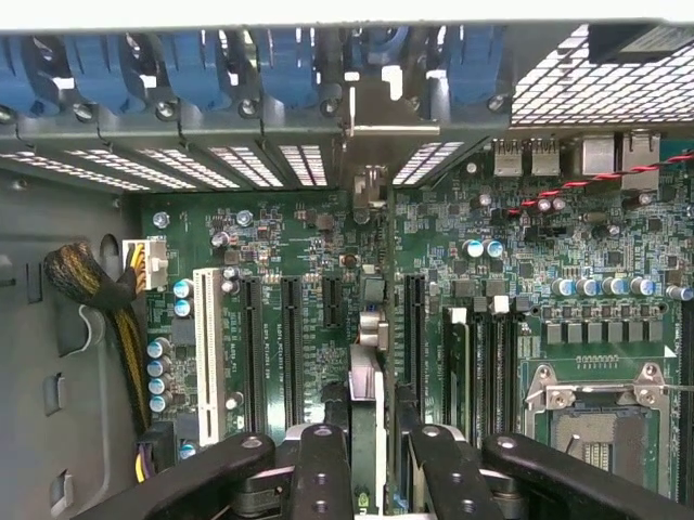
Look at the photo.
In this photo, of the gpu at pixel (367,400) and the blue clips at pixel (217,65), the one closer to the camera is the blue clips.
Of the surface at (25,247) and the motherboard at pixel (521,271), the more distant from the viewpoint is the motherboard at pixel (521,271).
For the surface at (195,195) versus the surface at (103,85), closer to the camera is the surface at (103,85).
The distance between the camera and the surface at (216,55) comes out to 9.0 cm.
